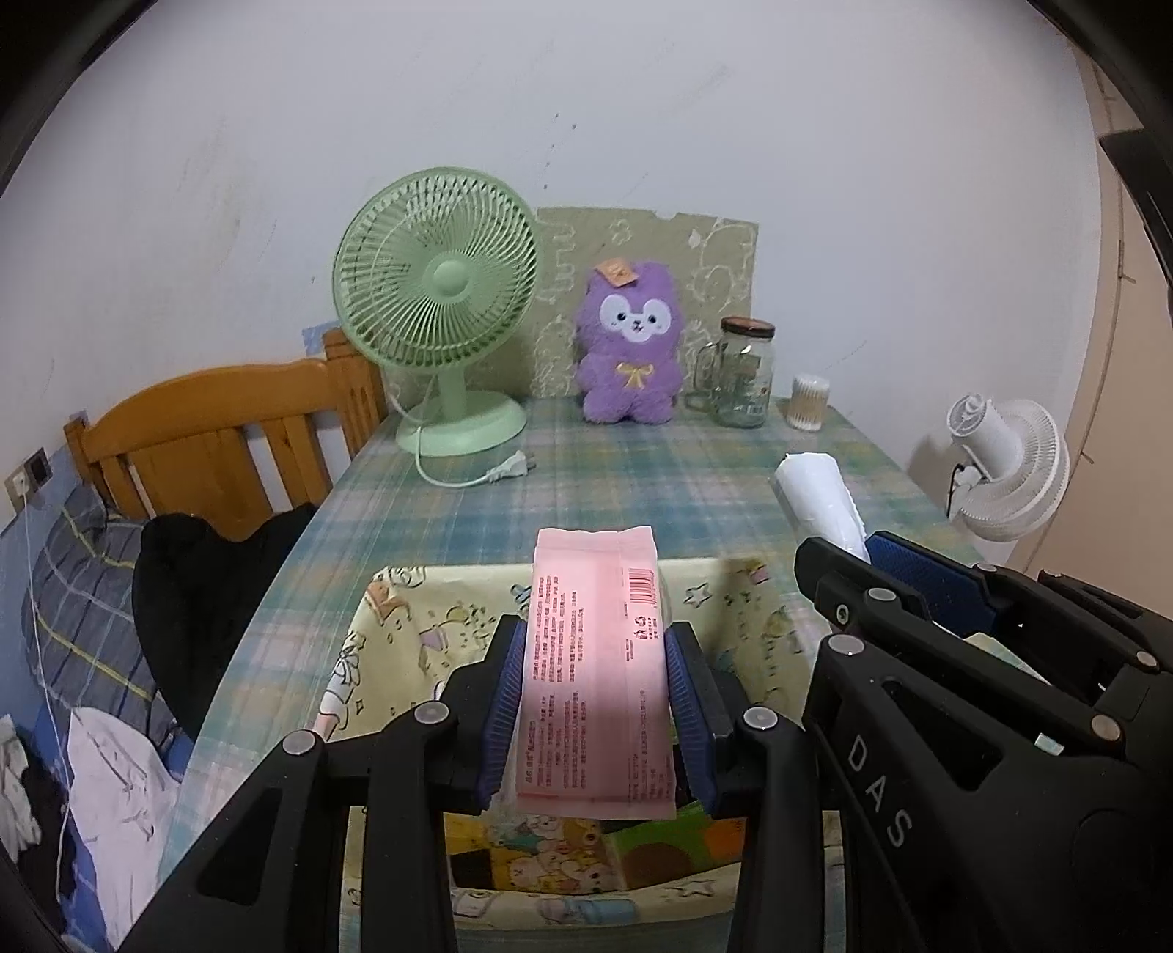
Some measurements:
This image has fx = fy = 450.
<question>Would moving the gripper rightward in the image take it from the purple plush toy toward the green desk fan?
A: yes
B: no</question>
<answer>B</answer>
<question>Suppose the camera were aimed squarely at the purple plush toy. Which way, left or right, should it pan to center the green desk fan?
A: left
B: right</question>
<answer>A</answer>
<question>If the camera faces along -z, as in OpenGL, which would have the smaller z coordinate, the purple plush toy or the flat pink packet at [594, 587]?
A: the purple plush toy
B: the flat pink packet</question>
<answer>A</answer>
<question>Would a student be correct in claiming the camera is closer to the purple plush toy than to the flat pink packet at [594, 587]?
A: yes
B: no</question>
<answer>B</answer>
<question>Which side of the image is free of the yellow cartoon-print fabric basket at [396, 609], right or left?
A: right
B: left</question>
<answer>A</answer>
